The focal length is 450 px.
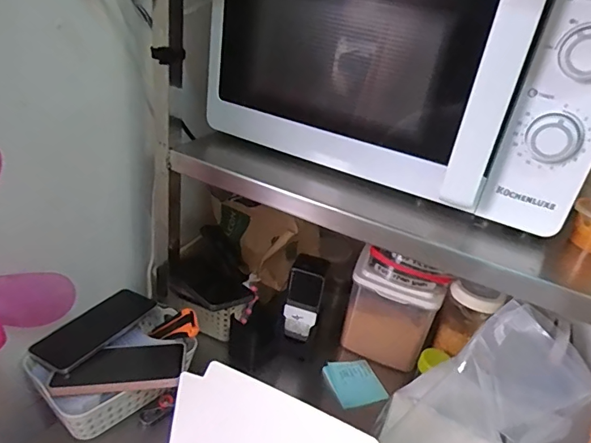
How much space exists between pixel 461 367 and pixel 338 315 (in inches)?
15.85

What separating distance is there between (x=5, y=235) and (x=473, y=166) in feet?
2.125

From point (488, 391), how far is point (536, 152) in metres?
0.220

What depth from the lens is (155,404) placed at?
59.0 centimetres

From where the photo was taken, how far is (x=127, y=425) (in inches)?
22.34

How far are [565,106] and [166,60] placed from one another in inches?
16.11

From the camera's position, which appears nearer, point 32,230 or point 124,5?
point 124,5

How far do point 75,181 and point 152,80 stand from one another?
0.713 feet

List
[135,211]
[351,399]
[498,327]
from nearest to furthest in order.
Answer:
1. [498,327]
2. [351,399]
3. [135,211]

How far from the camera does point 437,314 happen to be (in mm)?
669

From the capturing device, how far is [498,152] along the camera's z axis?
44.7 cm

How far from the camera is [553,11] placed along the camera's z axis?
0.384m

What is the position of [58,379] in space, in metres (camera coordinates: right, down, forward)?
(-0.284, 0.189, 0.531)

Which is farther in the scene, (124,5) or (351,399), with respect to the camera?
(351,399)

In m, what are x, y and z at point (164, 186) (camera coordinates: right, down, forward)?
(-0.173, -0.046, 0.585)

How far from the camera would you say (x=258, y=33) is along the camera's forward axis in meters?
0.562

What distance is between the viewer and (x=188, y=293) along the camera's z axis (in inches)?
27.02

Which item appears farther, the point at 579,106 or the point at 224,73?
the point at 224,73

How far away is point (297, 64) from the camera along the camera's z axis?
0.598 meters

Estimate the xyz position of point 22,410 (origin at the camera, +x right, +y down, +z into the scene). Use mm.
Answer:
(-359, 250, 583)

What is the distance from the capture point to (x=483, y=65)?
0.401 m

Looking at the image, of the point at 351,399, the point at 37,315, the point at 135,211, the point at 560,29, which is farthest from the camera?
the point at 135,211

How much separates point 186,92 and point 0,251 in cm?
39.7
